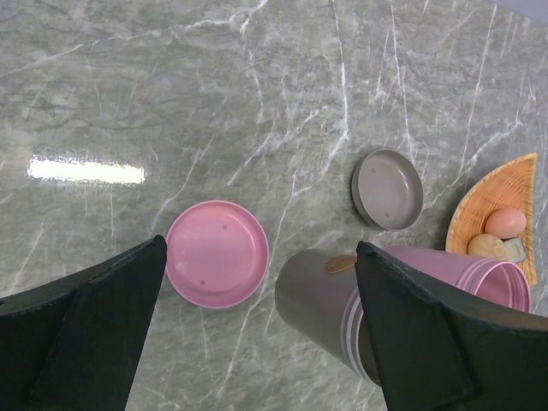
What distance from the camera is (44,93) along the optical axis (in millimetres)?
308

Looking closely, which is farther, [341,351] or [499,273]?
[499,273]

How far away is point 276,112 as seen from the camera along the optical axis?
40.6cm

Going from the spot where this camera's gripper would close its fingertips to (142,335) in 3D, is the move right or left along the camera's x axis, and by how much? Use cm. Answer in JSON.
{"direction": "left", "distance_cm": 4.3}

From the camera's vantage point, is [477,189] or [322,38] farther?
[477,189]

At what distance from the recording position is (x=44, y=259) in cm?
31.1

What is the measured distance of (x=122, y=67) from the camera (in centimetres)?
33.5

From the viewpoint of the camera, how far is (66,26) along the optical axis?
0.31m

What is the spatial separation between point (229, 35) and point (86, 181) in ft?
0.73

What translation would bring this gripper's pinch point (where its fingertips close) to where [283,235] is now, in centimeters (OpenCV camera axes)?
(1.9, 1.6, 26.4)

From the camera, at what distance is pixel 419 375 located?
84 mm

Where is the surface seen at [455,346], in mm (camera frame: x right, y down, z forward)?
(37, 28, 67)

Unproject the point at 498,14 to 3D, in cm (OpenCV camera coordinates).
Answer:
(39.1, -33.3, 57.4)

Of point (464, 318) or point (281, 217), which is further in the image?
point (281, 217)

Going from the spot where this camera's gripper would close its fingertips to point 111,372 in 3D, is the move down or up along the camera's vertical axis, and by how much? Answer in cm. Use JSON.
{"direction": "down", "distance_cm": 3.3}

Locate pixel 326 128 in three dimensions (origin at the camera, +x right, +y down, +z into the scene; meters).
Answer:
(0.070, -0.102, 0.435)

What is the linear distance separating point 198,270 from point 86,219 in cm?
12.0

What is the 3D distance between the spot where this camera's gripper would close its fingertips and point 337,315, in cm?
17.7

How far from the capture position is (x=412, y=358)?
8.8 cm

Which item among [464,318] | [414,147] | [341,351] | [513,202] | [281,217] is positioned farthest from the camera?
[513,202]

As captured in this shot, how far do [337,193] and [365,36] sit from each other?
0.22 meters

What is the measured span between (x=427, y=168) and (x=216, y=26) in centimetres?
36.1

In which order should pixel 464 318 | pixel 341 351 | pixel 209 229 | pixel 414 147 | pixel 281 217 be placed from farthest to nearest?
pixel 414 147
pixel 281 217
pixel 209 229
pixel 341 351
pixel 464 318

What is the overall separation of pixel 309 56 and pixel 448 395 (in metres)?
0.42

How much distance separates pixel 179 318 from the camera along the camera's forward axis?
0.36 metres

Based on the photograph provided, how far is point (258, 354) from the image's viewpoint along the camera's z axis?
0.40 metres

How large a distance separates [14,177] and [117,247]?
109mm
